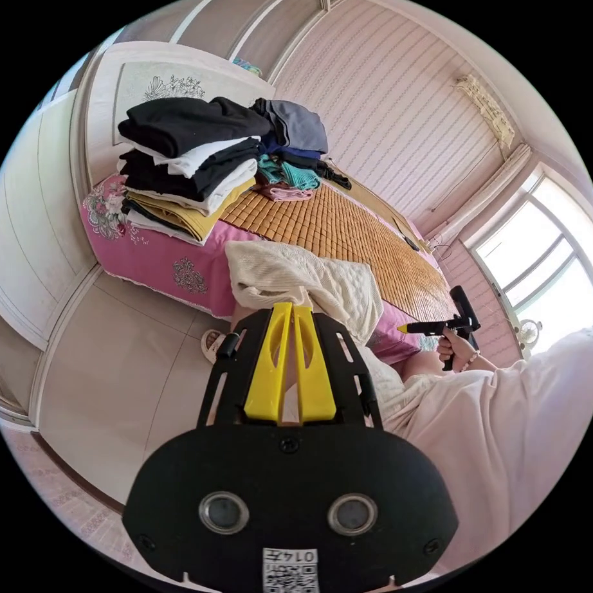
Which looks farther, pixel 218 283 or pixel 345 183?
pixel 345 183

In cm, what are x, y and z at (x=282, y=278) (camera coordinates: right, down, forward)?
(-2.8, -3.5, 34.6)

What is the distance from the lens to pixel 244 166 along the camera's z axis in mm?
343

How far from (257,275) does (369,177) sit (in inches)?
90.52

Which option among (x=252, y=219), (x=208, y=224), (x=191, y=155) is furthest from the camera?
(x=252, y=219)

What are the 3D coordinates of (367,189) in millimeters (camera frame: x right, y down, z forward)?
(837, -1273, 1846)

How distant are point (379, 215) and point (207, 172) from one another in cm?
137.9

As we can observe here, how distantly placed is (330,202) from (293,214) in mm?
379

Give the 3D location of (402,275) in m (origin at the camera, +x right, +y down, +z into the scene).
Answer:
(0.526, -0.107, 0.811)

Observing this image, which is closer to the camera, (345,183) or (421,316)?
(421,316)

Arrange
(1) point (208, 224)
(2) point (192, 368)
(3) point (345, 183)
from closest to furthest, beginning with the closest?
1. (1) point (208, 224)
2. (2) point (192, 368)
3. (3) point (345, 183)

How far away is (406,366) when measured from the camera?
0.657m

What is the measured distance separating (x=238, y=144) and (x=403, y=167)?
92.31 inches

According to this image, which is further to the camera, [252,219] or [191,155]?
[252,219]

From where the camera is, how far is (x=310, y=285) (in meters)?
0.350

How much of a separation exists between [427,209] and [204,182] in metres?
2.858

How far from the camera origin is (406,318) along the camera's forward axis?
2.037 feet

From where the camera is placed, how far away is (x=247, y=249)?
0.350 metres

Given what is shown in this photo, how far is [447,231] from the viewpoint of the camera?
1.890 meters

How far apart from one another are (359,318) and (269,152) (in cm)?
53.6

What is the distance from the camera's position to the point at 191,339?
70.3 cm

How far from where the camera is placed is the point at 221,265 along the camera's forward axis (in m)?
0.407

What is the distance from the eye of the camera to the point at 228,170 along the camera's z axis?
29.7 cm
